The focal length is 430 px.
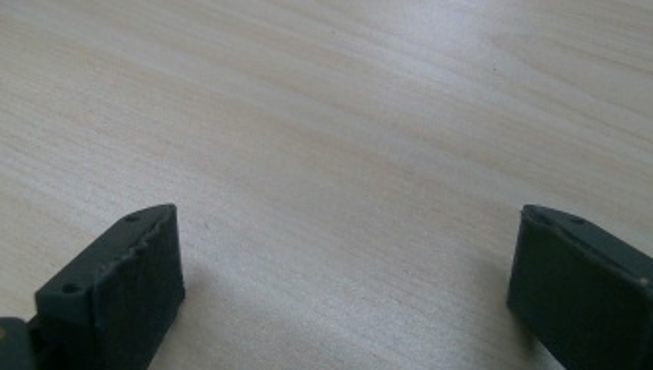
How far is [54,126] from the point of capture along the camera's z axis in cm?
12.9

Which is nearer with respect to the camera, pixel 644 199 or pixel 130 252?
pixel 130 252

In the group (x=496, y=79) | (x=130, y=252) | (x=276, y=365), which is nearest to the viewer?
(x=130, y=252)

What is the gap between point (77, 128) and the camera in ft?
0.421

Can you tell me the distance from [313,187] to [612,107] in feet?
0.321

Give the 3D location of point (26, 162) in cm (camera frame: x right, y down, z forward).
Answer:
(-8.9, -0.7, 12.2)

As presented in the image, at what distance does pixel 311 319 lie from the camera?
10.3 centimetres

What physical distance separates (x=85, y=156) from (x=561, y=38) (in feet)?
0.529

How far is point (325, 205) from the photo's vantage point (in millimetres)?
118

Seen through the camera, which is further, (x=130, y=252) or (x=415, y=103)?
(x=415, y=103)

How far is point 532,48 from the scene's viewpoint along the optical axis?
0.151 m

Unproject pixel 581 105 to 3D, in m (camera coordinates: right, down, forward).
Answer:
(0.080, -0.025, 0.138)

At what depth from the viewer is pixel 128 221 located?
0.079 metres

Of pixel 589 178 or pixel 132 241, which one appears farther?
pixel 589 178

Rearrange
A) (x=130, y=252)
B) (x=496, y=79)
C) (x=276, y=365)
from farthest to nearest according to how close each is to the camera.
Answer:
(x=496, y=79) → (x=276, y=365) → (x=130, y=252)

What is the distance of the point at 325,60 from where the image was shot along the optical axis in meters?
0.145

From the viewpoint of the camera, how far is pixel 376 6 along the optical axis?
0.159 meters

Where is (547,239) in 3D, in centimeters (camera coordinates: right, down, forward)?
(4.0, 1.0, 7.9)

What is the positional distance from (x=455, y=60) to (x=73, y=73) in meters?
0.128

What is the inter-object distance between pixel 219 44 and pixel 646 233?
0.461 feet

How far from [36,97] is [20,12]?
45 millimetres

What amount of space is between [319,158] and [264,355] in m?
0.056

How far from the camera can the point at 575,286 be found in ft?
0.237
